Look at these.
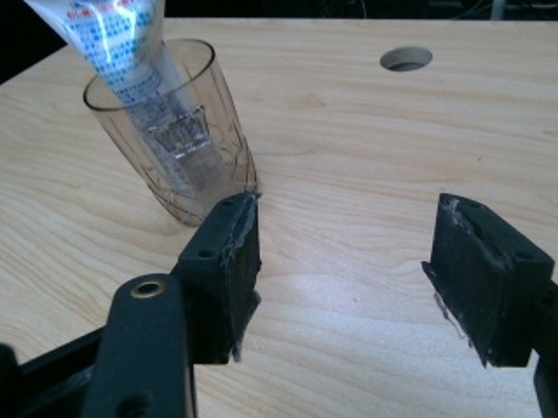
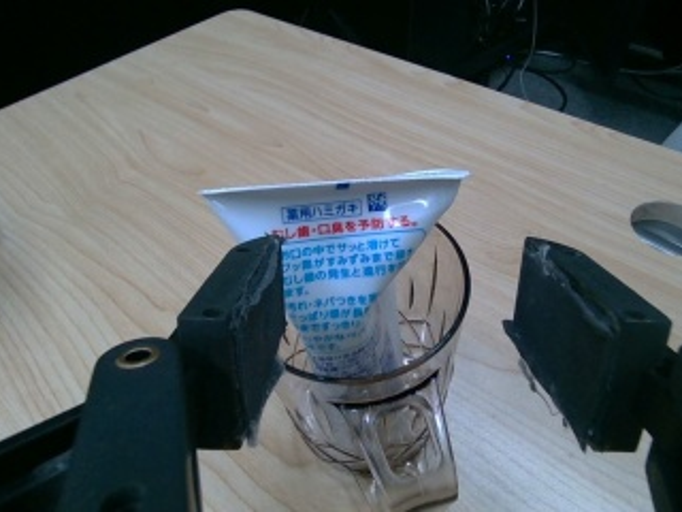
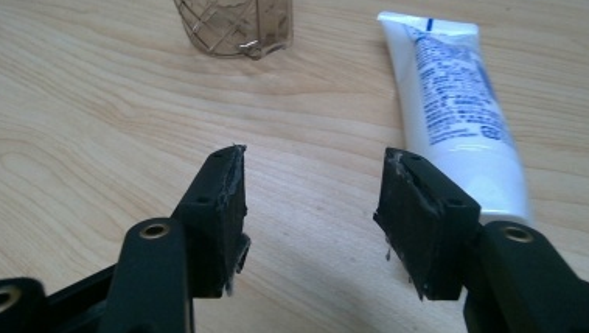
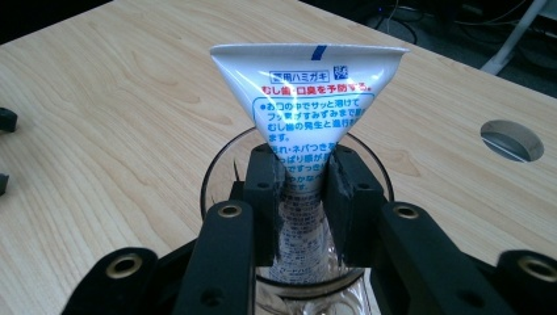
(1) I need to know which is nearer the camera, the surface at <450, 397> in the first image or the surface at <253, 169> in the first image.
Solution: The surface at <450, 397> in the first image
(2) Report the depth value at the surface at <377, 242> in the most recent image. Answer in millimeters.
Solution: Around 76 mm
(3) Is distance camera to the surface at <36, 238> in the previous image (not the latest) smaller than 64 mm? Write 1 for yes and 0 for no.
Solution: 0
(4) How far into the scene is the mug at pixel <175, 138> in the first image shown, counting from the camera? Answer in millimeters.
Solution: Around 206 mm
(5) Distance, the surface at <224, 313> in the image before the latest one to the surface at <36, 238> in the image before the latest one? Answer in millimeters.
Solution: Around 100 mm
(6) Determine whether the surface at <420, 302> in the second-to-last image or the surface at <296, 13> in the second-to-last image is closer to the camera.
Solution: The surface at <420, 302> in the second-to-last image
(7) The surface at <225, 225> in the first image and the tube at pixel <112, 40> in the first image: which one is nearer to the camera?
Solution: The surface at <225, 225> in the first image
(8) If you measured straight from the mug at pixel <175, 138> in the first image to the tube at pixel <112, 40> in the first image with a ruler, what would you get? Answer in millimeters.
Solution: Around 52 mm
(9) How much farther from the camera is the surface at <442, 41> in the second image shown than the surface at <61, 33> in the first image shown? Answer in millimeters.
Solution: 1256 mm
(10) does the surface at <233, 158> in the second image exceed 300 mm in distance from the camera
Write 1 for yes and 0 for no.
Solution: 1
